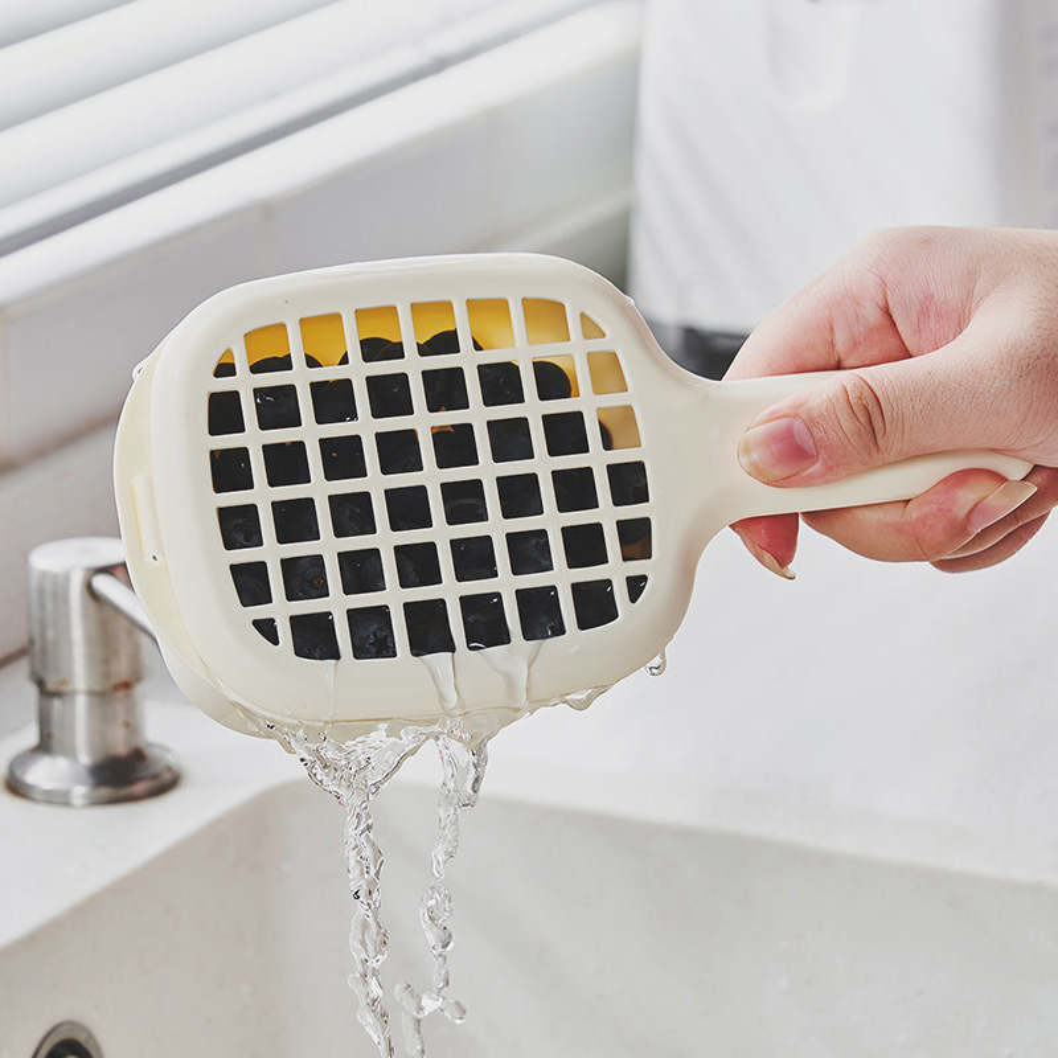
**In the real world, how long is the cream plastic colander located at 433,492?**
22.5 cm.

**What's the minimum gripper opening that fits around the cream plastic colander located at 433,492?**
11.8 cm.

